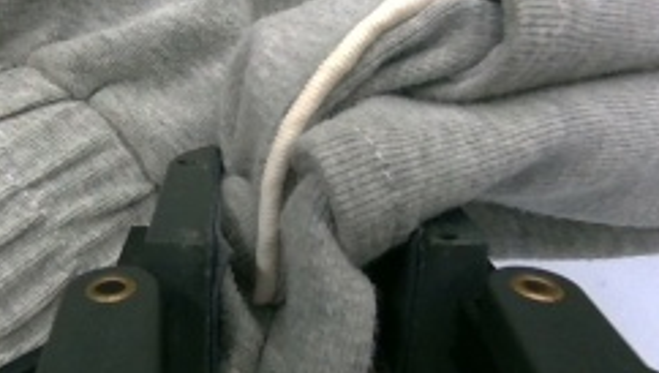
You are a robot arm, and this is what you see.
need distance the surface at 341,191 to the surface at 213,284
Use centimetres. Format: JSON
Answer:
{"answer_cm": 2.0}
How far back from the lens is the surface at 213,284 (centimetres)? Format: JSON
Answer:
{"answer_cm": 7.5}
What is the distance between the camera and the surface at 290,104 (centimetres)? Format: JSON
Answer:
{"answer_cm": 7.7}
closer to camera: the surface at 170,153 or the surface at 341,191? Format: JSON
Answer:
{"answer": "surface at 341,191"}
Estimate depth: the surface at 532,164. Use centimetres. Format: JSON
Answer:
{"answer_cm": 7.7}
Please compute the straight-line distance between the surface at 170,153 and the surface at 69,63. Use centimetres. Format: JSON
Answer:
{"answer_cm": 2.2}
